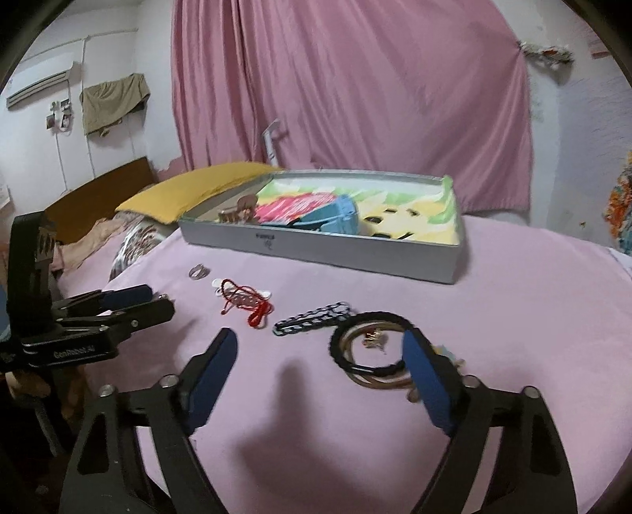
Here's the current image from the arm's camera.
The distance of the surface at (311,371) from the surface at (383,285) is about 4 inches.
The depth of the surface at (150,130) is 71 inches.
The camera sees the surface at (383,285) at a depth of 8 inches.
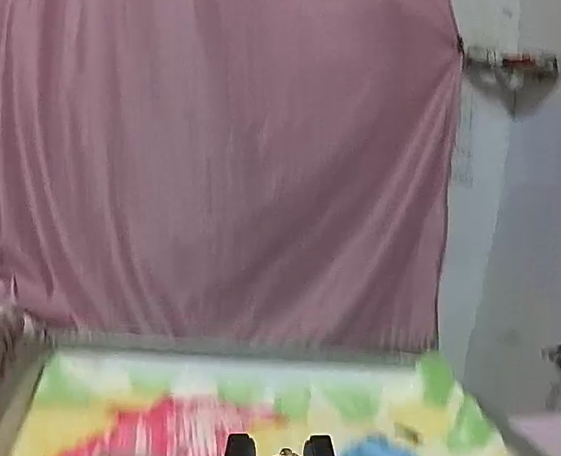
The distance of the surface at (509,74) from the surface at (340,337) is about 41 inches.
The depth of the surface at (402,254) is 58 inches.
The camera sees the surface at (340,337) at a depth of 58 inches.
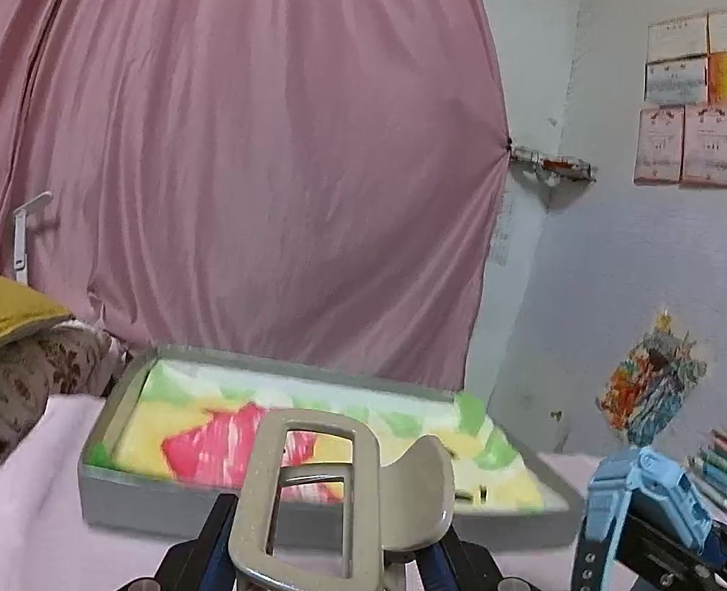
The distance of the surface at (249,118) from the surface at (403,254) is about 26 inches.
The depth of the surface at (533,346) is 61 inches.
The camera sees the surface at (82,174) at a depth of 45 inches.
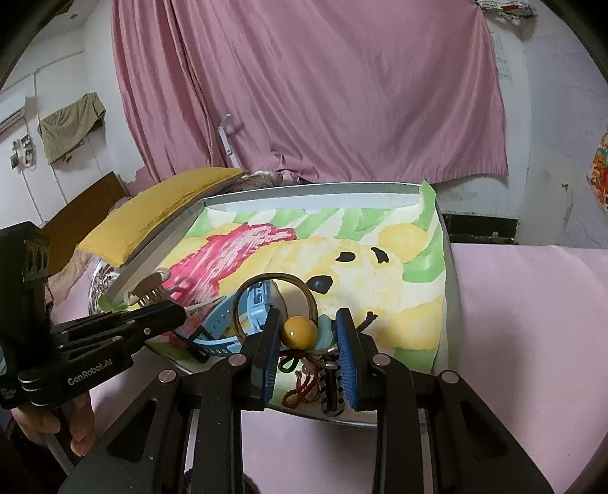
The distance of the surface at (194,291) from the surface at (253,453) is about 7 inches.
The depth of the surface at (383,142) is 41 inches.
The camera sees the surface at (435,345) at a depth of 5 inches.
